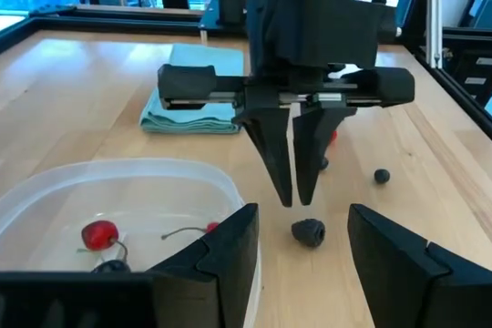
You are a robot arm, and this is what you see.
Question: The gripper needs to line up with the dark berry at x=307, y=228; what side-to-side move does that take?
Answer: It's 1.2 cm right.

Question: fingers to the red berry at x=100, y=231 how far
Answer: That's about 17.5 cm.

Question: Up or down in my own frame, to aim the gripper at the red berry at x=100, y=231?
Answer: Move down.

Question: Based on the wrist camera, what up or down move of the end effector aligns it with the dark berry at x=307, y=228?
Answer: Just 7.0 cm down.

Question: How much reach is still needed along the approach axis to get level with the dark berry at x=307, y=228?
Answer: 10.7 cm in the pointing direction.

